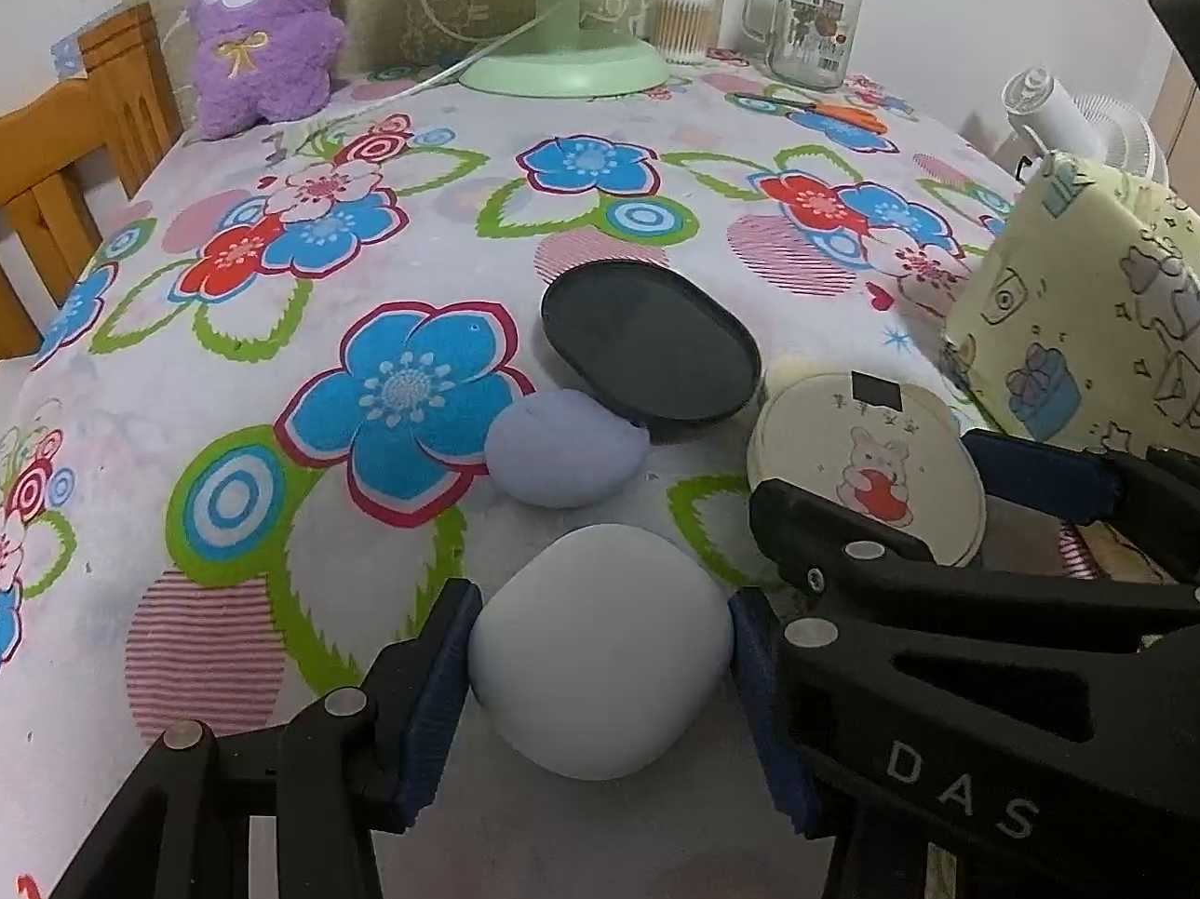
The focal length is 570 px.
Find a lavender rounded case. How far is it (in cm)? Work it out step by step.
Position in the image: (566, 453)
Edges: (496, 418), (624, 487)
Apparent span = sqrt((624 - 496)^2 + (487 - 418)^2) = 145 px
True span: about 4.2 cm
Distance = focal length * true span / apparent span = 570 * 4.2 / 145 = 16.5 cm
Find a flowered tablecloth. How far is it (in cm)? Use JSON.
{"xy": [408, 188], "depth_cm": 26.2}
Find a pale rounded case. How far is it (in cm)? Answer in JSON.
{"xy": [600, 653], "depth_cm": 10.0}
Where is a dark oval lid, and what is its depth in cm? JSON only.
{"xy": [650, 355], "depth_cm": 16.6}
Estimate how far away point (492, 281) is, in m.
0.21
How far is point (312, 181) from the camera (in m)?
0.27
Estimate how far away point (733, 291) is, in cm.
21.5
